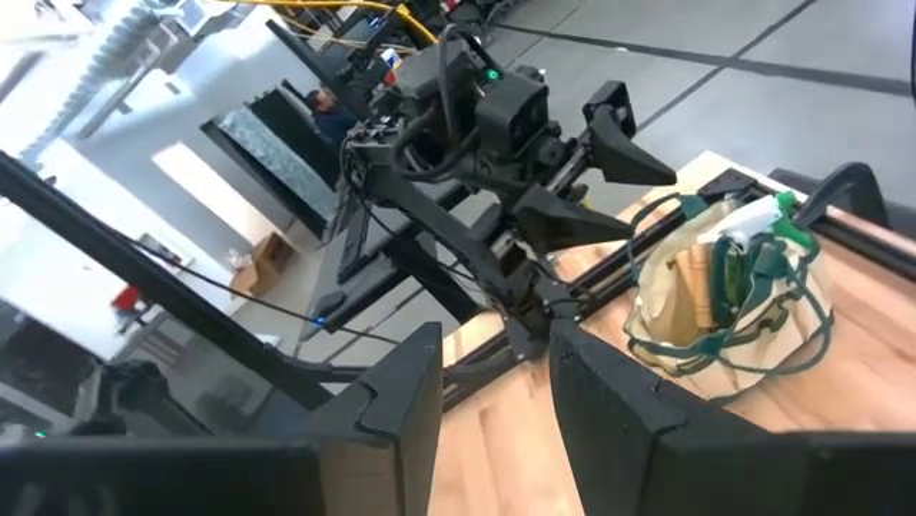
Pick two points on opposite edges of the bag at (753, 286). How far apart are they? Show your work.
Real size ~ 20.2 cm
Endpoints: (625, 333), (824, 262)
Size in the image = sqrt((824 - 625)**2 + (333 - 262)**2) = 211 px
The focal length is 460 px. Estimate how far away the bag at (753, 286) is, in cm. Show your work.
Distance from the camera = focal length * real size / size in the image = 460 * 20.2 / 211 = 44.0 cm
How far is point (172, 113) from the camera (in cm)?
490.1
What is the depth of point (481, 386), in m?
0.778
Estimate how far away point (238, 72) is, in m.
5.057
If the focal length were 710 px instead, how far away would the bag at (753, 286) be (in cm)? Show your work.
Distance from the camera = focal length * real size / size in the image = 710 * 20.2 / 211 = 68.0 cm
